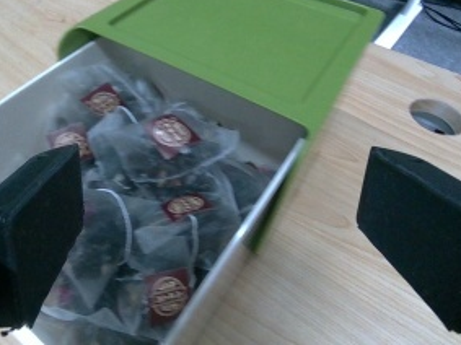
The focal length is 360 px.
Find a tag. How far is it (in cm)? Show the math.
Position in the image: (166, 283)
Endpoints: (166, 271), (170, 320)
Size in the image = sqrt((170 - 166)**2 + (320 - 271)**2) = 49 px
Real size ~ 1.9 cm
Distance from the camera = focal length * real size / size in the image = 360 * 1.9 / 49 = 14.0 cm
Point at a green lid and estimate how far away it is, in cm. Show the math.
Position in the image: (271, 39)
Endpoints: (120, 1), (348, 72)
Size in the image = sqrt((348 - 120)**2 + (72 - 1)**2) = 239 px
Real size ~ 13.6 cm
Distance from the camera = focal length * real size / size in the image = 360 * 13.6 / 239 = 20.5 cm
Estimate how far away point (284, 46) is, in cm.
19.3
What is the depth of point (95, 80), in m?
0.201
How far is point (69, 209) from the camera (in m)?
0.085
